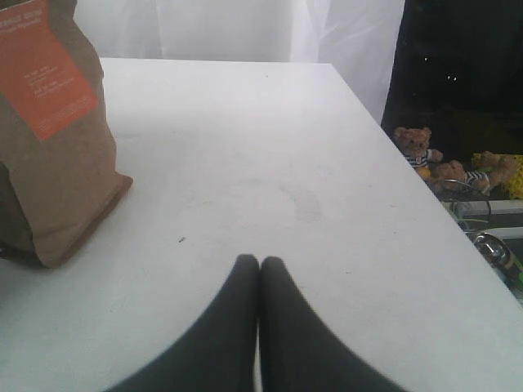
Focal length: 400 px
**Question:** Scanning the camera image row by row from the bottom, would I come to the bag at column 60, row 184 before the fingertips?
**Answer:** no

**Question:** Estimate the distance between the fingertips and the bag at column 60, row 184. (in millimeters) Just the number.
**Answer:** 237

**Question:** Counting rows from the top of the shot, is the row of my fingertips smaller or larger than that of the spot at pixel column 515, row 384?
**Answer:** smaller

